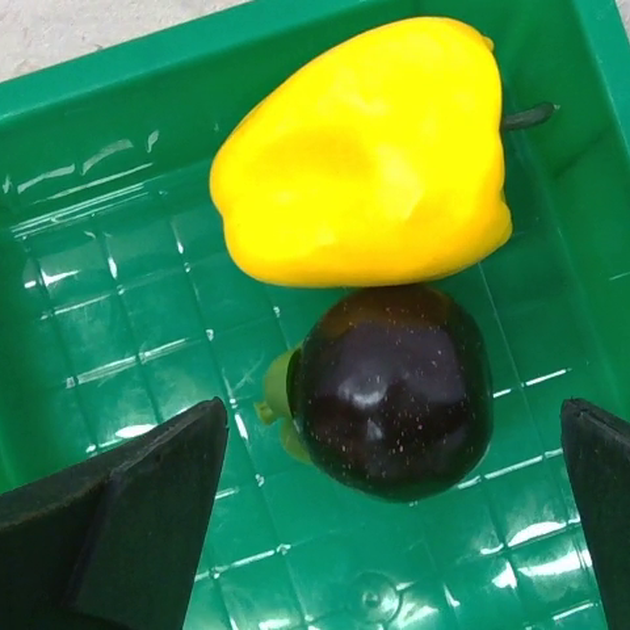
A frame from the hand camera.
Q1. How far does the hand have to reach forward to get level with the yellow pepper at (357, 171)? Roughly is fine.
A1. 5 cm

